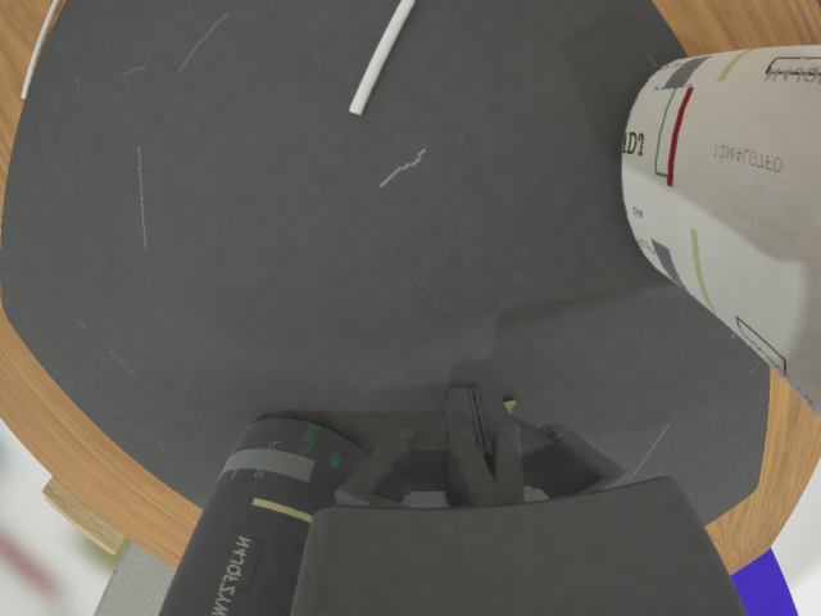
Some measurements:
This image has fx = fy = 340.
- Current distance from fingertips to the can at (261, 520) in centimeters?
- I'd put it at 7.9 cm.
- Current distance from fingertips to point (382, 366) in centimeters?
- I'd put it at 3.4 cm.
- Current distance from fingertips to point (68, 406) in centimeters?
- I'd put it at 28.6 cm.
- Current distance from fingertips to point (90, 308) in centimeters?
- I'd put it at 17.7 cm.
